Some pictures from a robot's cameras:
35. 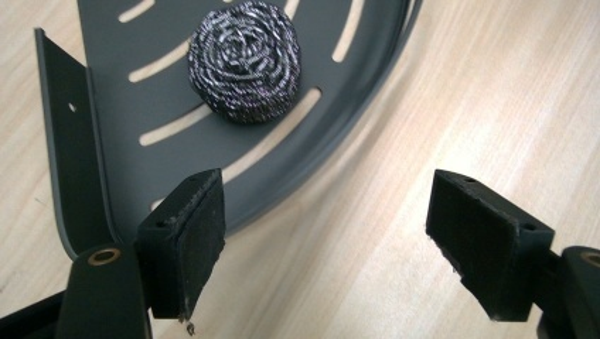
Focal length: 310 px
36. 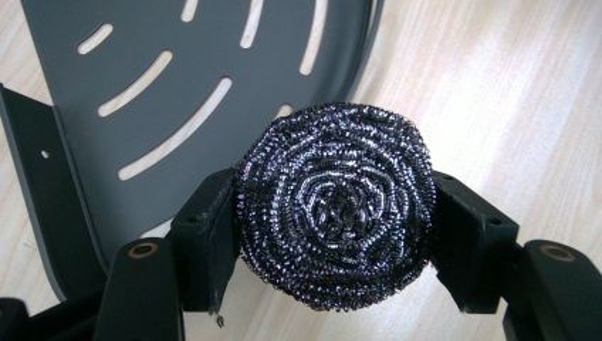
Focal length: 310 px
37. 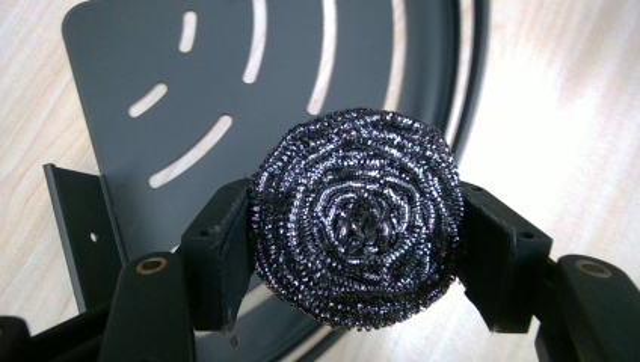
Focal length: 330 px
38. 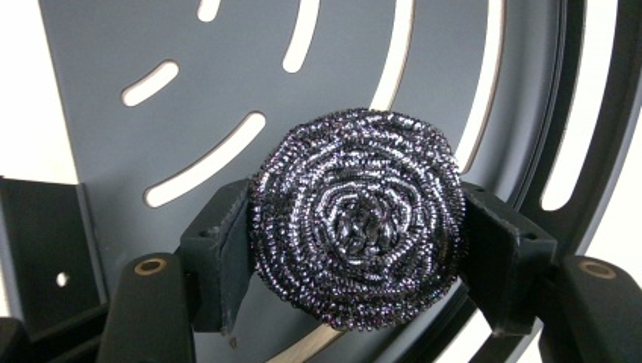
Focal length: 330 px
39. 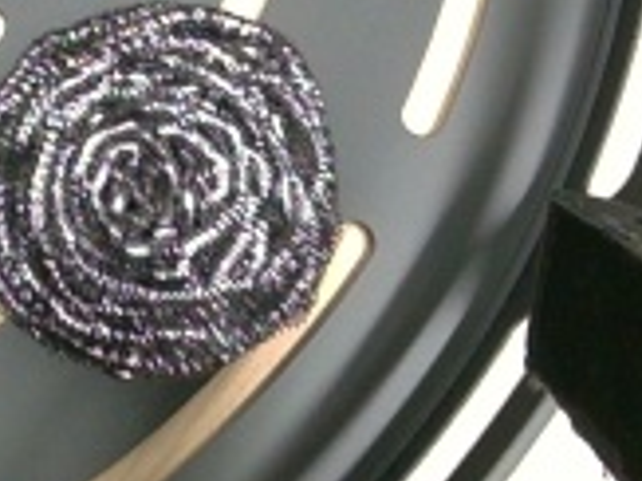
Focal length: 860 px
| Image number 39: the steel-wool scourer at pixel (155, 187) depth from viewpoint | 12 cm. |
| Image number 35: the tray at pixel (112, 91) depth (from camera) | 18 cm. |
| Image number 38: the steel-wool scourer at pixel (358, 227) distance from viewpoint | 7 cm. |
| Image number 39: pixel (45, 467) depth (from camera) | 15 cm. |
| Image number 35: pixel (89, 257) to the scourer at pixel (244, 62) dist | 10 cm. |
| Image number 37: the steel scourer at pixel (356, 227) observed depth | 7 cm. |
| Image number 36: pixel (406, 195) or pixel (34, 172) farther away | Pixel (34, 172). |
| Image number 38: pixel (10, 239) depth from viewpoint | 9 cm. |
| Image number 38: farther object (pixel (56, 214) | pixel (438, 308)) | Pixel (438, 308). |
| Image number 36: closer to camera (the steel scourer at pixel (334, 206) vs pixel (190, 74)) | The steel scourer at pixel (334, 206). |
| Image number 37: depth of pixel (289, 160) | 7 cm. |
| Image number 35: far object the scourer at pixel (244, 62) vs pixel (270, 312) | Pixel (270, 312). |
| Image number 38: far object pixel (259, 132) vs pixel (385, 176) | Pixel (259, 132). |
